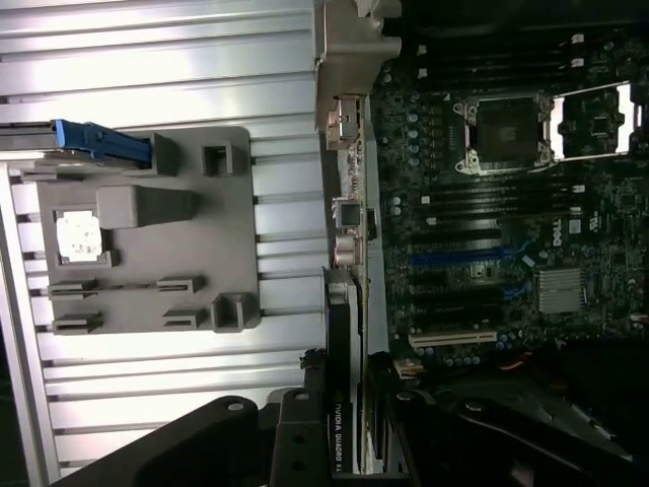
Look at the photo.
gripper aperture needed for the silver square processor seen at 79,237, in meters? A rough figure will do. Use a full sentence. Side to side, the width of the silver square processor seen at 79,237 is about 0.04 metres.
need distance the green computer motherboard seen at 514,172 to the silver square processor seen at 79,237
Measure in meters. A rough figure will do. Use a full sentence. The green computer motherboard seen at 514,172 and the silver square processor seen at 79,237 are 0.43 metres apart.
